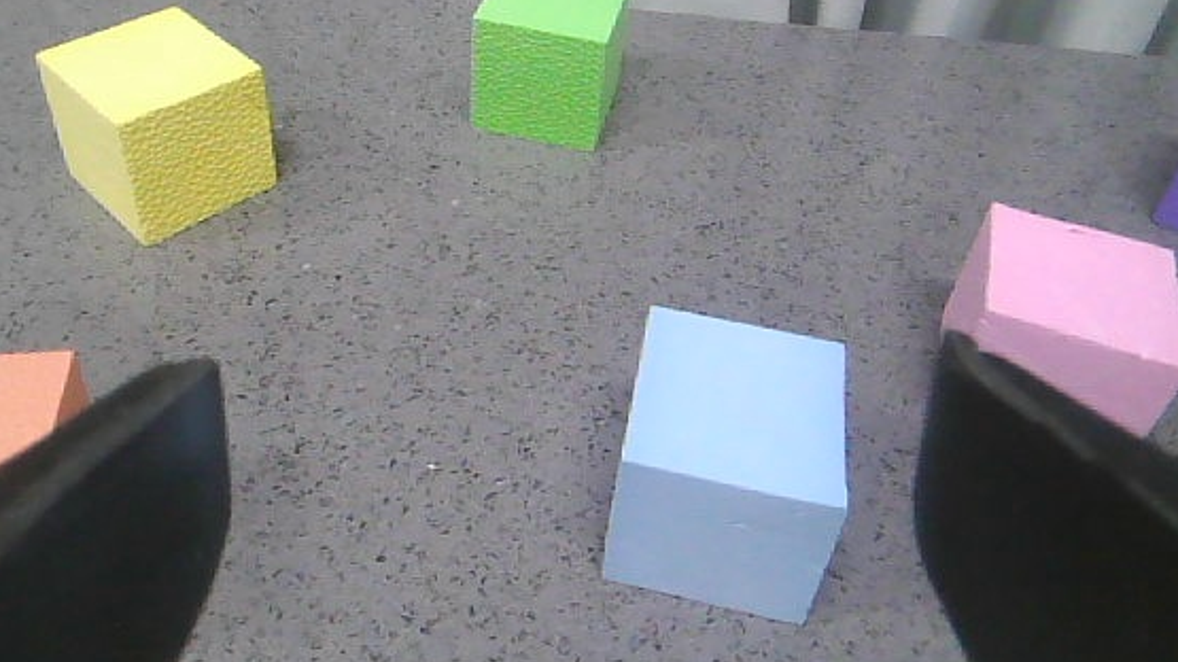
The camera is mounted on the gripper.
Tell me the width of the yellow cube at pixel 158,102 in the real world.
9.0 cm
